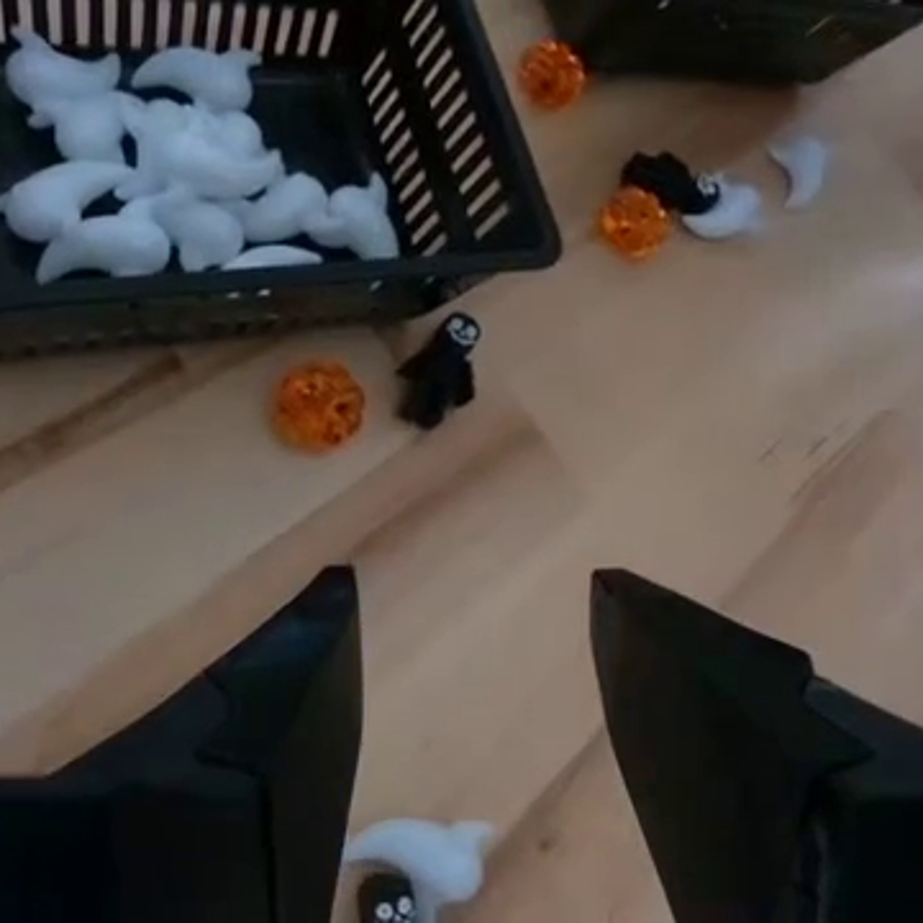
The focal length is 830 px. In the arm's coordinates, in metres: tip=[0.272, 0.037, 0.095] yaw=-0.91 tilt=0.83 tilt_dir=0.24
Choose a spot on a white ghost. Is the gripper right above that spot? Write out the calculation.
White ghost: at (42, 206)
Going straight down, the gripper lands at: (287, 698)
Offset right in the picture ≈ -0.071 m
Offset up in the picture ≈ 0.109 m
Picture right, in the arm's axes = (cos(yaw), sin(yaw)) = (cos(-0.91), sin(-0.91)) = (0.614, -0.790)
Picture up, in the arm's axes = (-sin(yaw), cos(yaw)) = (0.790, 0.614)
Move = offset right · picture right + offset up · picture up = -0.071 · (0.614, -0.790) + 0.109 · (0.790, 0.614) = (0.043, 0.123) m
Target = tip + move = (0.272, 0.037) + (0.043, 0.123) = (0.315, 0.160) m
Length of the move = √(0.043² + 0.123²) = 0.130 m
Lined up (within 0.02 m)? 0.130 ≥ 0.02, so no
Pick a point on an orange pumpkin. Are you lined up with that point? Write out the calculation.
Orange pumpkin: at (321, 396)
Going straight down, the gripper lands at: (287, 698)
Offset right in the picture ≈ 0.002 m
Offset up in the picture ≈ 0.074 m
Picture right, in the arm's axes = (cos(yaw), sin(yaw)) = (cos(-0.91), sin(-0.91)) = (0.614, -0.790)
Picture up, in the arm's axes = (-sin(yaw), cos(yaw)) = (0.790, 0.614)
Move = offset right · picture right + offset up · picture up = 0.002 · (0.614, -0.790) + 0.074 · (0.790, 0.614) = (0.060, 0.044) m
Target = tip + move = (0.272, 0.037) + (0.060, 0.044) = (0.332, 0.081) m
Length of the move = √(0.060² + 0.044²) = 0.074 m
Lined up (within 0.02 m)? 0.074 ≥ 0.02, so no
